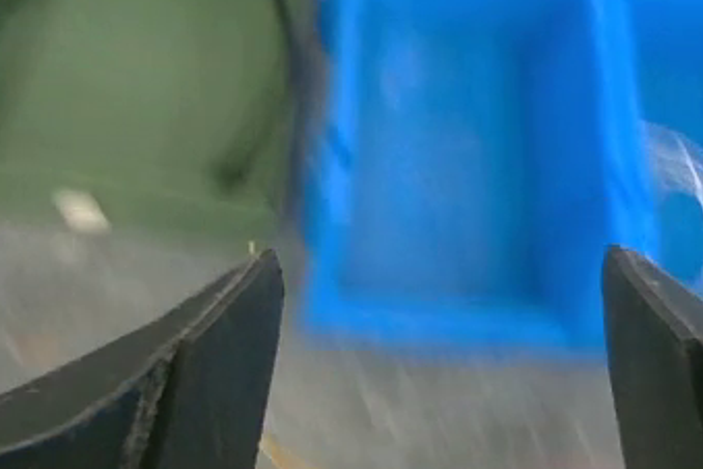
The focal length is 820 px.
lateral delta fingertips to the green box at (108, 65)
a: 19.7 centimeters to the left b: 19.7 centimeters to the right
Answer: a: 19.7 centimeters to the left
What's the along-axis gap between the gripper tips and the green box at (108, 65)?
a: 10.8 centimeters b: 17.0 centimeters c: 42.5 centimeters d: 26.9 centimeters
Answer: d: 26.9 centimeters
